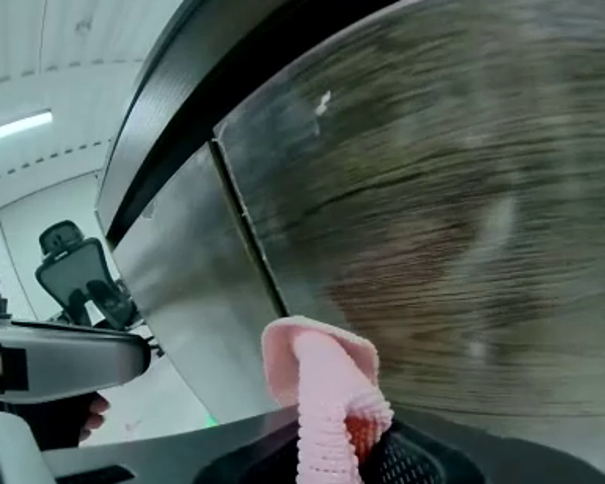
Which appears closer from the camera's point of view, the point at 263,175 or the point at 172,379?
the point at 263,175

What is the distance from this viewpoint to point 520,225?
6.4 cm

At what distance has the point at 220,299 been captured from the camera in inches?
7.73

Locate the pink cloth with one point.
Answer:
(321,404)

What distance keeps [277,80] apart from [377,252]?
9.3cm

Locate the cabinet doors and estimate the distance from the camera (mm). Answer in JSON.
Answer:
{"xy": [549, 200], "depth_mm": 56}

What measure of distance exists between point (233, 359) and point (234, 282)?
0.109 meters

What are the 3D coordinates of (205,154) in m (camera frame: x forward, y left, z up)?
(0.150, 0.062, 0.056)

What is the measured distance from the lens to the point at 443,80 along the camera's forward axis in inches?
2.68

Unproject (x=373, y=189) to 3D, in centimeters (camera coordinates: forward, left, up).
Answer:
(9.6, -2.8, 2.2)

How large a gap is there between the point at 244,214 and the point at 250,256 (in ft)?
0.089

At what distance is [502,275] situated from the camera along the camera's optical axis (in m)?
0.072

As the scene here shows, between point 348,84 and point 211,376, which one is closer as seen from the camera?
point 348,84

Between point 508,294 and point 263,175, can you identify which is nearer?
point 508,294

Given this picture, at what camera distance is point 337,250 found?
0.377ft

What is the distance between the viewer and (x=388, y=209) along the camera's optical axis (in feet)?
0.308

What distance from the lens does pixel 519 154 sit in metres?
0.059

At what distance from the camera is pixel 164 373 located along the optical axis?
51.59 inches

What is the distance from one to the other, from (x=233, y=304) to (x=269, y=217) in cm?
9.0
